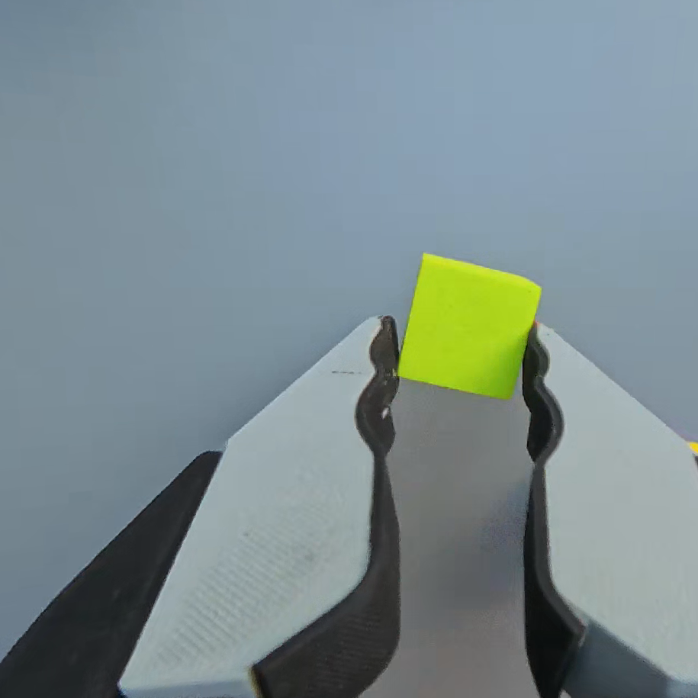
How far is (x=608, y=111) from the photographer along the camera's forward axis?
7.20 inches

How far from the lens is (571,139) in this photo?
18.6 cm

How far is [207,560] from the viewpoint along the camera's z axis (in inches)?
3.12

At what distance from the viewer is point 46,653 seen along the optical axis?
71 mm

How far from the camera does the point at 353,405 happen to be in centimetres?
10.7

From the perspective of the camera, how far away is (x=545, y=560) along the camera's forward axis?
72 mm

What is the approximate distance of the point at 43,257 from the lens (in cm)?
21.3

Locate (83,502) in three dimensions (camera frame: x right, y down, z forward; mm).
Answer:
(-84, 52, 220)

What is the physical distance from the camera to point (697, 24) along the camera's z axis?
17.6cm

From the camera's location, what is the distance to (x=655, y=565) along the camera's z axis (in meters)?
0.069
